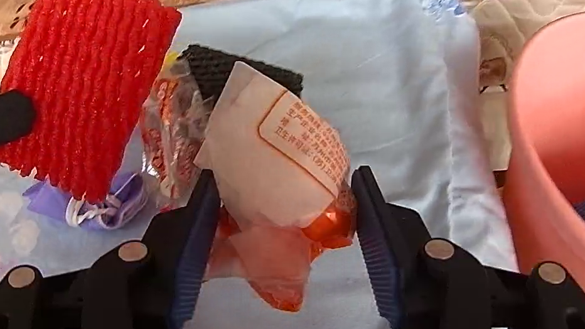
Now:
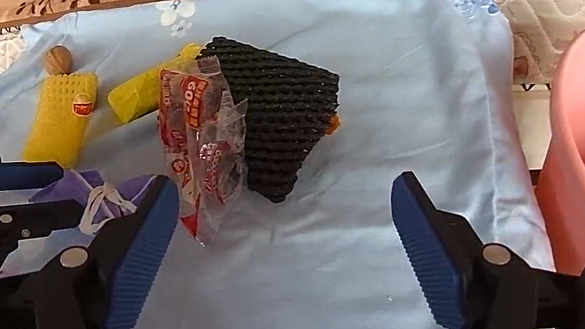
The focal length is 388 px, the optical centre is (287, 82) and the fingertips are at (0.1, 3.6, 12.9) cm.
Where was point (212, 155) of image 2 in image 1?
[185, 150]
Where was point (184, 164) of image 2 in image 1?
[161, 161]
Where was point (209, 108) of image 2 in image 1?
[179, 106]
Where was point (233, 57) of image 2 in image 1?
[206, 62]
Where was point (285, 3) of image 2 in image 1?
[262, 12]
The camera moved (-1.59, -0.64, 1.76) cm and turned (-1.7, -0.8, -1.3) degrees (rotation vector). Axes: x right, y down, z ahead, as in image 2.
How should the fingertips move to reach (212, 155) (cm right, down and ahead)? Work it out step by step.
Same point in image 1: (185, 150)
Lens distortion: too large to triangulate
Depth by eye ≈ 17.7 cm
Right of the camera = (x − centre x) × depth / focal length = (212 − 287) × 17.7 / 388 = -3.4 cm
Down from the camera = (y − centre y) × depth / focal length = (155 − 82) × 17.7 / 388 = 3.3 cm
Offset = (right, down, depth) − fingertips = (-3.4, 3.3, 17.7) − (0.1, 3.6, 12.9) = (-3.5, -0.3, 4.8) cm
If I closed now, would that point be between the fingertips? no
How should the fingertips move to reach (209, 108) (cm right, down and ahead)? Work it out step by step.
Same point in image 1: (179, 106)
Lens distortion: too large to triangulate
Depth by eye ≈ 16.9 cm
Right of the camera = (x − centre x) × depth / focal length = (209 − 287) × 16.9 / 388 = -3.4 cm
Down from the camera = (y − centre y) × depth / focal length = (108 − 82) × 16.9 / 388 = 1.1 cm
Offset = (right, down, depth) − fingertips = (-3.4, 1.1, 16.9) − (0.1, 3.6, 12.9) = (-3.5, -2.5, 4.0) cm
If I closed now, would that point be between the fingertips? no
